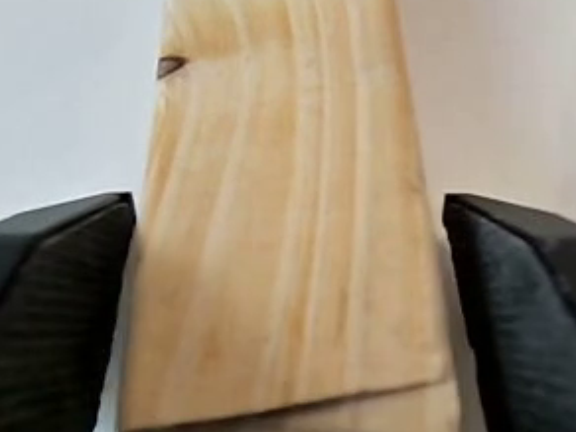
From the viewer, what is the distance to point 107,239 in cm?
9.0

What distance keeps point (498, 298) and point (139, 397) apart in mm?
48

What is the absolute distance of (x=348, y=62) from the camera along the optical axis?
0.301ft

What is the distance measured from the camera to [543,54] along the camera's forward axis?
0.119 m

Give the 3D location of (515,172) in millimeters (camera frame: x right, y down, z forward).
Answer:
(41, -8, 108)

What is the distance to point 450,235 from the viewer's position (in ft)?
0.315

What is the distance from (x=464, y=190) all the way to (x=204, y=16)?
0.181 feet

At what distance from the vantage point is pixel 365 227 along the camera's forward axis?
81mm

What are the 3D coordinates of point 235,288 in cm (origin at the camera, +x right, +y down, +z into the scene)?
(-0.7, 0.9, 7.9)

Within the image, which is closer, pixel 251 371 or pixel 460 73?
pixel 251 371

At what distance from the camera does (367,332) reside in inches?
2.96

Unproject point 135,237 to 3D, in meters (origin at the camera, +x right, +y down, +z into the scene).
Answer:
(-0.025, 0.003, 0.097)

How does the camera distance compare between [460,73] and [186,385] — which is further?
[460,73]

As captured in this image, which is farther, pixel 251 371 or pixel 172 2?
pixel 172 2

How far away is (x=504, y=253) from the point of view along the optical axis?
0.079 m

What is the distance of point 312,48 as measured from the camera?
0.306 feet

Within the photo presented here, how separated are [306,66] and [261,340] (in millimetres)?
43

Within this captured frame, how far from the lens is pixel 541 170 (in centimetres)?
10.8

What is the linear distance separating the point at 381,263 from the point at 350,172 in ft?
0.046

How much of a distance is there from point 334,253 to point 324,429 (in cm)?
2.1
